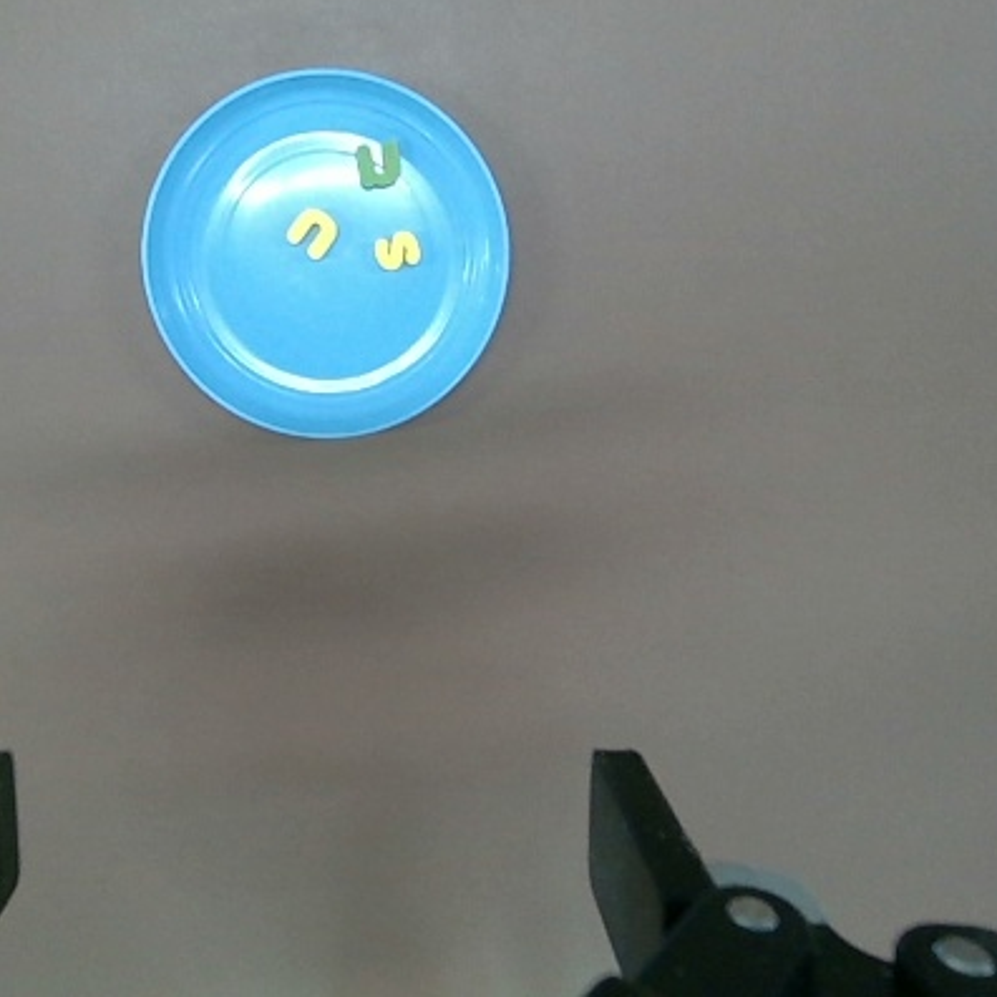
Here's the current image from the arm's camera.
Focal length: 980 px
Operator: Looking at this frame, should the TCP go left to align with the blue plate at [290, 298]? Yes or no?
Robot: yes
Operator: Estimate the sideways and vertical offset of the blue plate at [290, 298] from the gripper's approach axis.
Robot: left: 1.3 inches, then up: 3.4 inches
